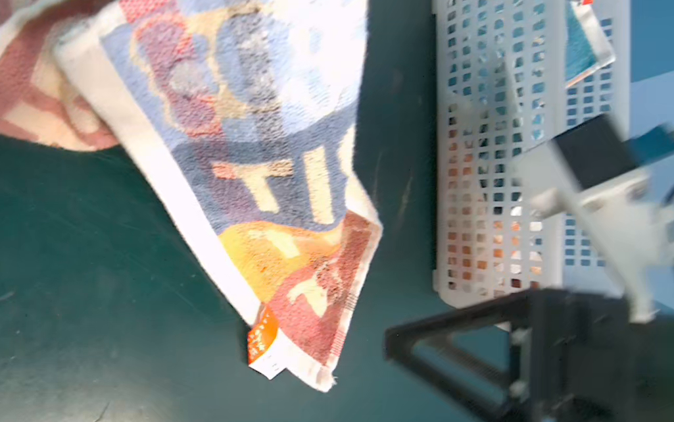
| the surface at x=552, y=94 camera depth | 351mm |
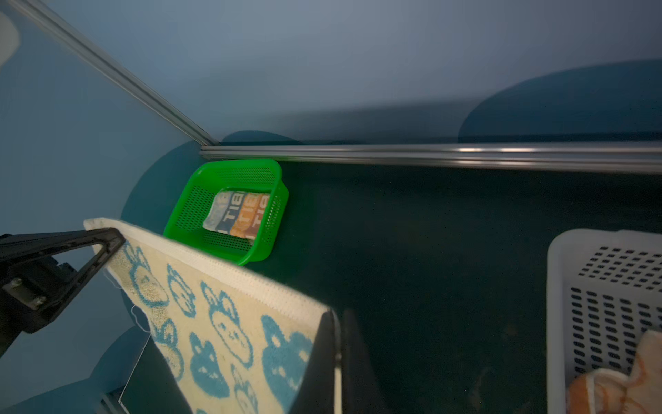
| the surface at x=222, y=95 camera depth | 567mm |
